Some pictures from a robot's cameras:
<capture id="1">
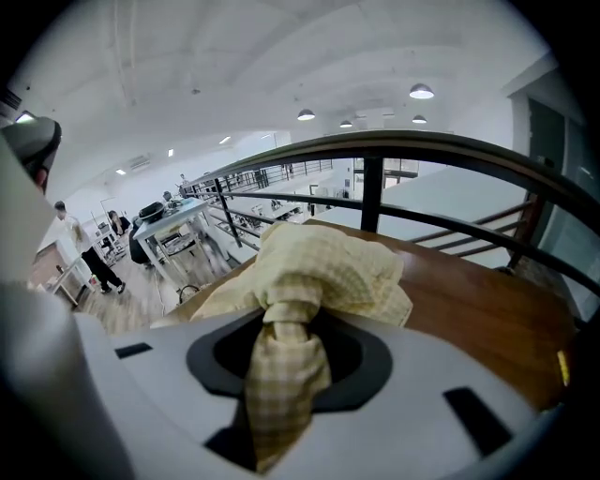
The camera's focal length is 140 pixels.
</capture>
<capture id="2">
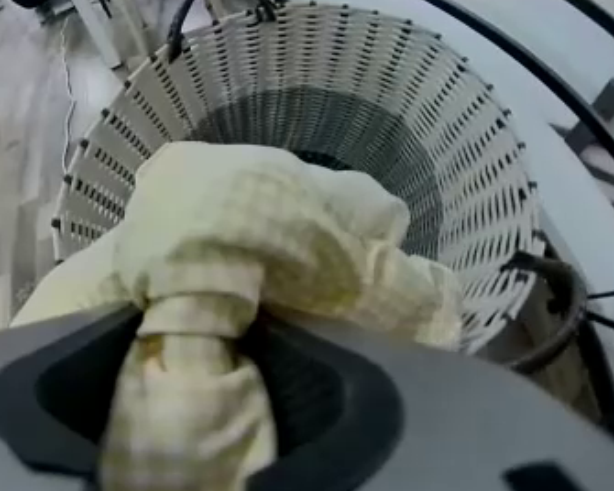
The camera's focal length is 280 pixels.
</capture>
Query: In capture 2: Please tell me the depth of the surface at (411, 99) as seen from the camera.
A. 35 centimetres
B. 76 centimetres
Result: A.
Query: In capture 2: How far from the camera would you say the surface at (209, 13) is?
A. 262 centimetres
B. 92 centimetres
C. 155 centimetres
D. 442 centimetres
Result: B.
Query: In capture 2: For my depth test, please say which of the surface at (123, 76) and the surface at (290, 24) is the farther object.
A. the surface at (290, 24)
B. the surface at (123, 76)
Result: B.
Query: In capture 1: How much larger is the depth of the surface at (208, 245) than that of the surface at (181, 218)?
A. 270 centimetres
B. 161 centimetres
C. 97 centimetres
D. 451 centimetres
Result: C.
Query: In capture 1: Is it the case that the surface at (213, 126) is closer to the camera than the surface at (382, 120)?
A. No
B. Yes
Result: B.
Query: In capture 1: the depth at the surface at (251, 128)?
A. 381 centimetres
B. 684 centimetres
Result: A.
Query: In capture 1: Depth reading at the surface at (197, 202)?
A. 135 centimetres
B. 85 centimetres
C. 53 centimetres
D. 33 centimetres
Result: A.
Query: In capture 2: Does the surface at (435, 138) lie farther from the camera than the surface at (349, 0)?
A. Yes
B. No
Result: B.
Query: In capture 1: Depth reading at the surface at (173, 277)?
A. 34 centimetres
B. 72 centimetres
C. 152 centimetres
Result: C.
